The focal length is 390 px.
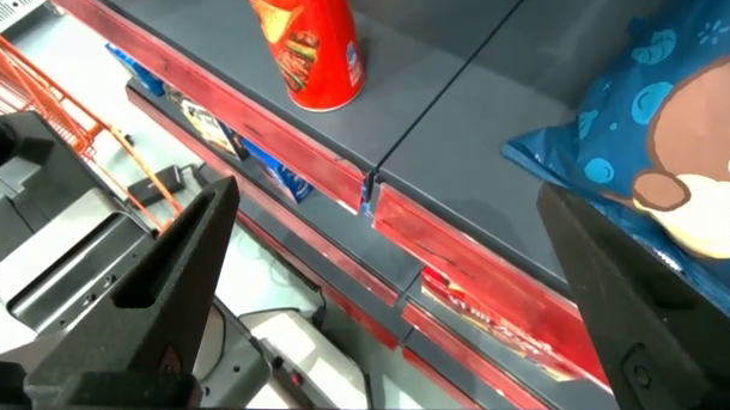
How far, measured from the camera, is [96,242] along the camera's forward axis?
42.0cm

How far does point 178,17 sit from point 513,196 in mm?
383

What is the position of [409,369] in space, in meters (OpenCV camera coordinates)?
(0.123, 0.451, 1.070)

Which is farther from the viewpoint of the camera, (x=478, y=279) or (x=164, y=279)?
(x=478, y=279)

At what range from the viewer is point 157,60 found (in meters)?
0.401

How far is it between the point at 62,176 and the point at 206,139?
40.1 centimetres

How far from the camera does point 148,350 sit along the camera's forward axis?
72 millimetres

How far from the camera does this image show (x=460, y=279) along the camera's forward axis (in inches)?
10.94

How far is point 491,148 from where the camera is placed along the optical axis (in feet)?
0.938

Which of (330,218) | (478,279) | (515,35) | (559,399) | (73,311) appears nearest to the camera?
(478,279)

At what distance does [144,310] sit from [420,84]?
11.33 inches

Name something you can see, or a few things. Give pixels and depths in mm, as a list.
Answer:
- orange cart (30, 84): 797 mm

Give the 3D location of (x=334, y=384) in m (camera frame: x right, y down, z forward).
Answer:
(-0.071, 0.423, 0.923)

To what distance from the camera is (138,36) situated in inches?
15.78

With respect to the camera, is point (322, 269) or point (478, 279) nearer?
point (478, 279)

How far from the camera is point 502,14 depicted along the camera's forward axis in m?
0.342

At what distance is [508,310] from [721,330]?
0.657 ft

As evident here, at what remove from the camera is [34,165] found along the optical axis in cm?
45.2
